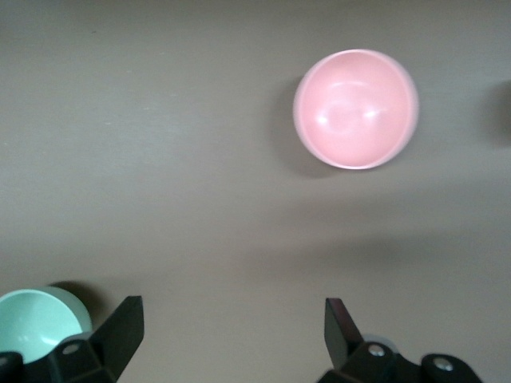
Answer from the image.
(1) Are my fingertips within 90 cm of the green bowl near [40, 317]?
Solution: yes
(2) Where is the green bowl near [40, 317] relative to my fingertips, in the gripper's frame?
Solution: 31 cm to the left, 15 cm down, 27 cm forward
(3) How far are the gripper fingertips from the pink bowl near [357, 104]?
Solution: 33 cm
